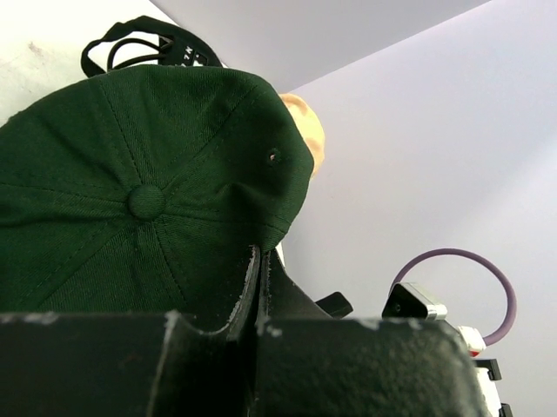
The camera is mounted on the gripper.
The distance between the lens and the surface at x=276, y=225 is 162 millimeters.
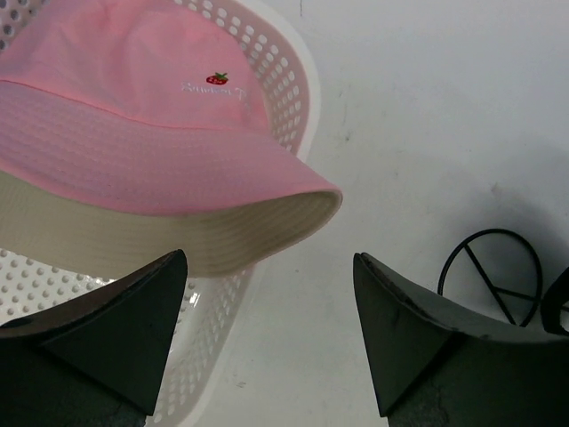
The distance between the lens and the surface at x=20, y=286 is 303 millimeters.
